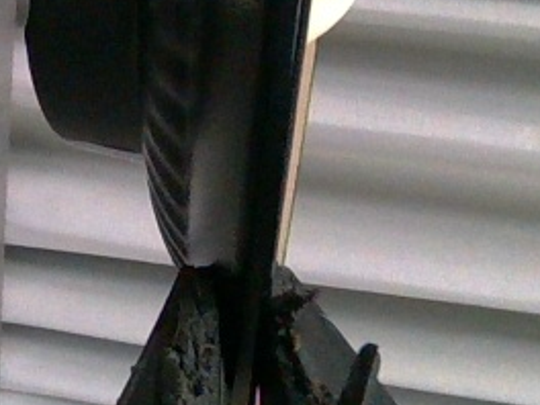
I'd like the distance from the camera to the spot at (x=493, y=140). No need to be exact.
0.54 m from the camera.
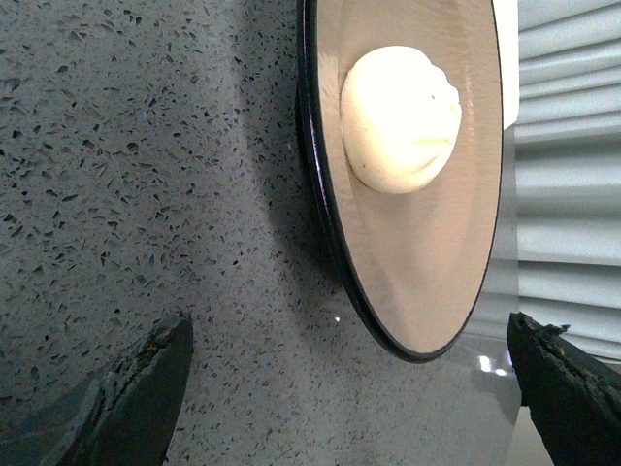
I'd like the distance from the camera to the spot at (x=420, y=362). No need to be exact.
0.16 m from the camera.
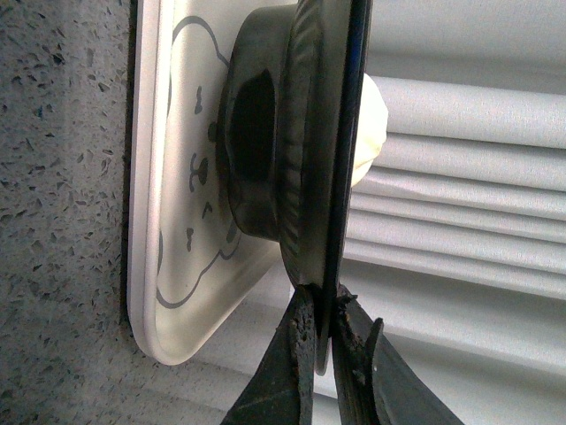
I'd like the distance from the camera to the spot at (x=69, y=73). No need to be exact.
0.08 m from the camera.
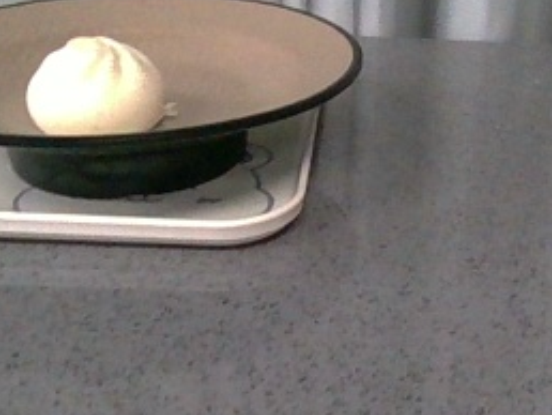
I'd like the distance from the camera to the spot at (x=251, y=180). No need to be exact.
0.40 m from the camera.
